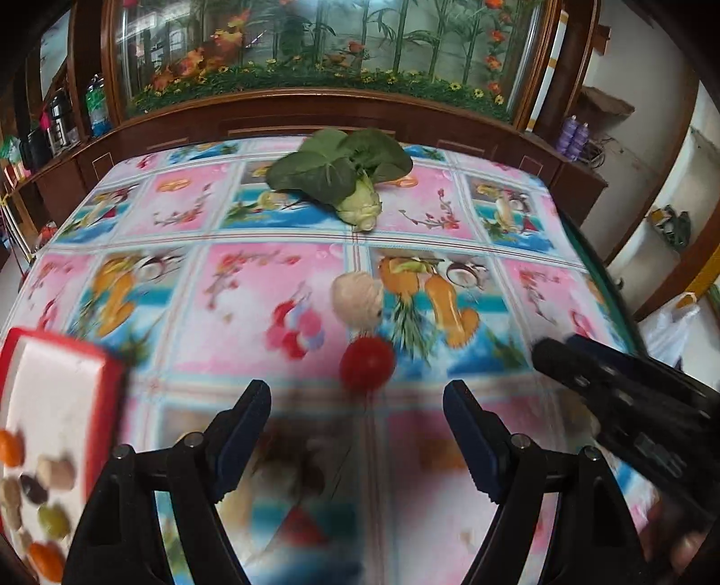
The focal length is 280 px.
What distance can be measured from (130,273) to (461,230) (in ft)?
1.114

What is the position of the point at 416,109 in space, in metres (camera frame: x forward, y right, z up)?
(0.827, 0.227, 0.760)

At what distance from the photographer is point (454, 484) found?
133 millimetres

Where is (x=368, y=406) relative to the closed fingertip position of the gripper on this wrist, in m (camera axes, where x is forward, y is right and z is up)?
(0.028, 0.008, -0.023)

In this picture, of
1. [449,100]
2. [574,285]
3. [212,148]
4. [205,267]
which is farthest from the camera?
[449,100]

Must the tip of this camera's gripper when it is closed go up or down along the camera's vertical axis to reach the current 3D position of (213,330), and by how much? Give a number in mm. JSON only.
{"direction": "up", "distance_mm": 20}

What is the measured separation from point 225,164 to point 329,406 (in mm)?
317

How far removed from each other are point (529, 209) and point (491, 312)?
0.752 feet

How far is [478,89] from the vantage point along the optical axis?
787 millimetres

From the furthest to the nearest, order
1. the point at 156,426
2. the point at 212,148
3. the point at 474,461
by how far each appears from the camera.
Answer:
the point at 212,148 > the point at 156,426 > the point at 474,461

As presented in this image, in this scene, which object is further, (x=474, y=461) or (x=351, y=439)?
(x=351, y=439)

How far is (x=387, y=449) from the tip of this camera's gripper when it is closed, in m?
0.051

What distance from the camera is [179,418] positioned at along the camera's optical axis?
136 millimetres

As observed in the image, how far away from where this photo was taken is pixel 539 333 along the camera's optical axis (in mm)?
207

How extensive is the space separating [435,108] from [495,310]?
3.263ft

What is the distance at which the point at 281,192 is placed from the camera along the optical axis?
280mm

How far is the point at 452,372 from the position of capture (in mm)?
177

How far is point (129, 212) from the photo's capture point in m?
0.244

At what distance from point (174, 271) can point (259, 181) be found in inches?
5.87

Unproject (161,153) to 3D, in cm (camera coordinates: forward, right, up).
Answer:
(30.7, -31.0, 25.0)

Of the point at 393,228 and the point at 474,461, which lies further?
the point at 393,228

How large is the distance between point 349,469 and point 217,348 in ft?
0.372

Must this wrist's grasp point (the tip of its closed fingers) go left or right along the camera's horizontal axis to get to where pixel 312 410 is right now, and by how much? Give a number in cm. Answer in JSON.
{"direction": "left", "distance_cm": 2.5}

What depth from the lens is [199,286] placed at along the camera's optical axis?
0.195 m

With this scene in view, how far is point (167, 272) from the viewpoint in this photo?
19.9cm

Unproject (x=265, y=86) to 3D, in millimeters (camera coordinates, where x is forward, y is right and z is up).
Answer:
(741, -339, 837)

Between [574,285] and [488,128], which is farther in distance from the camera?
[488,128]
